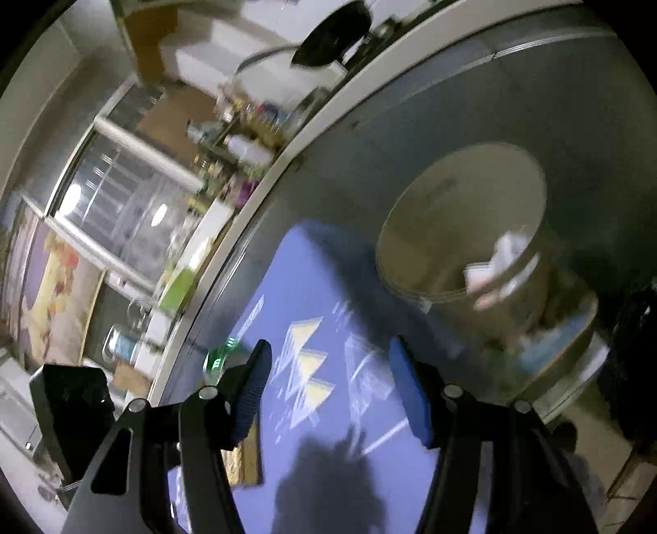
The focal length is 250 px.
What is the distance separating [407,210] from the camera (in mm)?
322

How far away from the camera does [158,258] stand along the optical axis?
1211 mm

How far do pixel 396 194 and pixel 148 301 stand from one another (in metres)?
1.260

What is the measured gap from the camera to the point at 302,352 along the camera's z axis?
25.3cm

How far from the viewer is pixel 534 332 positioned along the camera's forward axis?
257 mm

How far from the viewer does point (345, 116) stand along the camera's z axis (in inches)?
17.86

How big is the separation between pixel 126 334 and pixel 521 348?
5.458 ft

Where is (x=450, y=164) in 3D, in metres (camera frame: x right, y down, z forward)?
(0.156, -0.148, 0.269)

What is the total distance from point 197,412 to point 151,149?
5.193ft

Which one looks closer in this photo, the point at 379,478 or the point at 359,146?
the point at 379,478

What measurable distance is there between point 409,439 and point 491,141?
1.320 feet

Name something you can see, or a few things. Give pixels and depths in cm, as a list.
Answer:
- trash bin [464,230]: 31.9 cm

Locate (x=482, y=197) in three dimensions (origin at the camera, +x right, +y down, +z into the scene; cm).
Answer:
(20.1, -10.9, 27.0)

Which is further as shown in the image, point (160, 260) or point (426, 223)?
point (160, 260)

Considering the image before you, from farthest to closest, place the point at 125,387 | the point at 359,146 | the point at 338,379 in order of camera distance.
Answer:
the point at 125,387
the point at 359,146
the point at 338,379

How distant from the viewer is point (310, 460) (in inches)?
6.52

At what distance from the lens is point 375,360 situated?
174 millimetres

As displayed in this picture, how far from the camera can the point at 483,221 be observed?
0.965 feet
